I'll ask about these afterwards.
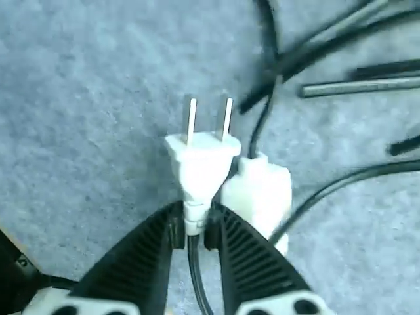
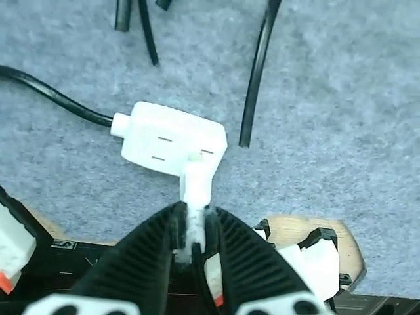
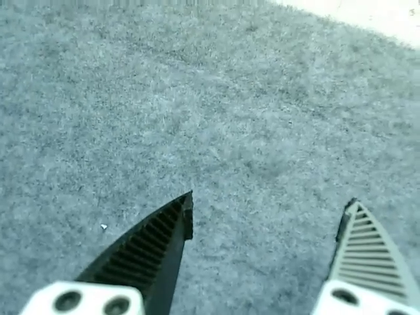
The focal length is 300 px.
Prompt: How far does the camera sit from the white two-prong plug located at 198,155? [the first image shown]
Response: 102 mm

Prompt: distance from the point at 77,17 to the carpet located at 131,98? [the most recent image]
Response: 69 mm

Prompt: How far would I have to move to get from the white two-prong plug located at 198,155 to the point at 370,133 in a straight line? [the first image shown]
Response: 74 mm

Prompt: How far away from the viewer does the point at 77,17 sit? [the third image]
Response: 189 mm

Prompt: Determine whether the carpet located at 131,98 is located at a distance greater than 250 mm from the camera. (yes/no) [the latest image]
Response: No

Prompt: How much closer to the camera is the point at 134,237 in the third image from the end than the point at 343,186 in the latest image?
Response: 52 mm

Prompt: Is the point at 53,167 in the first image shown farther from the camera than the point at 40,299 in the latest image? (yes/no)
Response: Yes

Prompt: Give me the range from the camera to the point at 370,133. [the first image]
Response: 124 mm

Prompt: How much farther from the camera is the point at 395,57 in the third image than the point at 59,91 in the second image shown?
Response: 40 mm

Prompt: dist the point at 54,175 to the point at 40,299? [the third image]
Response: 100 mm

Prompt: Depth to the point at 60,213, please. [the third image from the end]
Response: 149 mm

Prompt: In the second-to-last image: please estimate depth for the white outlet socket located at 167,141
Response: 140 mm

